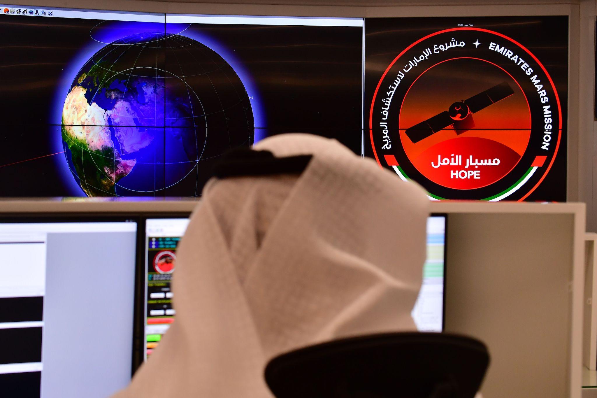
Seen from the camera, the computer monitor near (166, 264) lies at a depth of 1.11 metres.
